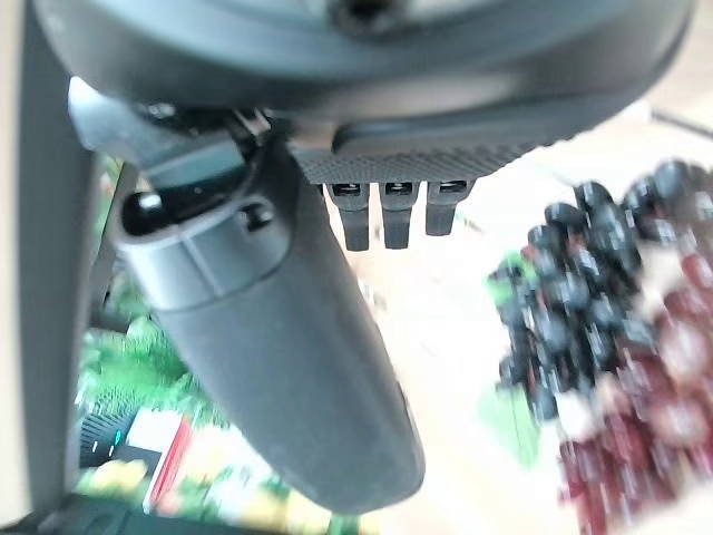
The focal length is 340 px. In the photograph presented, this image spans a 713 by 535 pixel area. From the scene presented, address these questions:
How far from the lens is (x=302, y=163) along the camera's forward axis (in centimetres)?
8.0

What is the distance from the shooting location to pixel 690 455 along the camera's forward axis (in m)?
0.172

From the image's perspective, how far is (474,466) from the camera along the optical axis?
1.026ft

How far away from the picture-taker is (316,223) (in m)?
0.061

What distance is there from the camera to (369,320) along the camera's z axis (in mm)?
76

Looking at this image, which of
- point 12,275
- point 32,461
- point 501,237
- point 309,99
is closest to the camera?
point 309,99

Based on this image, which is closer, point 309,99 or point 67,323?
point 309,99

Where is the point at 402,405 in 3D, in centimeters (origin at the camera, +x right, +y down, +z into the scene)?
(1.2, 3.3, 8.7)

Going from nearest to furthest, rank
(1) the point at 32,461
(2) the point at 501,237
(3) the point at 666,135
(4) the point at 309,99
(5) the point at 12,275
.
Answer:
(4) the point at 309,99
(5) the point at 12,275
(1) the point at 32,461
(3) the point at 666,135
(2) the point at 501,237

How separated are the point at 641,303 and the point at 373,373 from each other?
19.9 cm

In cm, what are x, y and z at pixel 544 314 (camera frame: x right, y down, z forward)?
(11.5, 2.4, 20.7)

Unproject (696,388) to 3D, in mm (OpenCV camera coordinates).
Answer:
(170, 57, 166)

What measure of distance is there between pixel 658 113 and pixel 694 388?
7.15 inches

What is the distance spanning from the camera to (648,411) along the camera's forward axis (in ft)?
0.588

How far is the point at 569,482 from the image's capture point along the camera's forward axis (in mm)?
208

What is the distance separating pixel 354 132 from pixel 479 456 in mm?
349

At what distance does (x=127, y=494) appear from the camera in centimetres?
17.7

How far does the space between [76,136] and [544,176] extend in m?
0.304

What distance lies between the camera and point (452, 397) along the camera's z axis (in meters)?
0.350

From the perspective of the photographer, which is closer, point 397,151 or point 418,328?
point 397,151

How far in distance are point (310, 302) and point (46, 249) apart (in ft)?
0.254

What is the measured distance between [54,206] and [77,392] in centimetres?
7.7

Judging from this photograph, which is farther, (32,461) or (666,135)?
(666,135)
